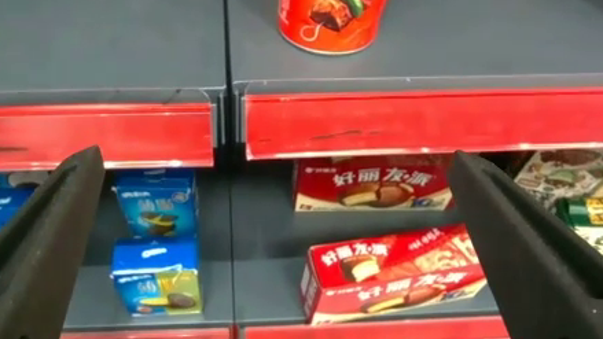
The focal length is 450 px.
1. please estimate depth for the spot at pixel (59, 52)
[A] 51.9 centimetres
[B] 27.3 centimetres
B
2. Depth to the spot at pixel (140, 161), please.
[A] 14.1 centimetres
[B] 99.9 centimetres
[C] 52.0 centimetres
[D] 27.1 centimetres
D
3. The spot at pixel (253, 70): less than 60 centimetres from camera?
[A] No
[B] Yes
B
4. Say the depth of the spot at pixel (2, 50).
[A] 27.0 centimetres
[B] 12.7 centimetres
A
5. How much is the distance from the spot at pixel (429, 117) to the spot at pixel (59, 52)?
[A] 16.6 centimetres
[B] 34.1 centimetres
[C] 23.8 centimetres
[D] 48.9 centimetres
C
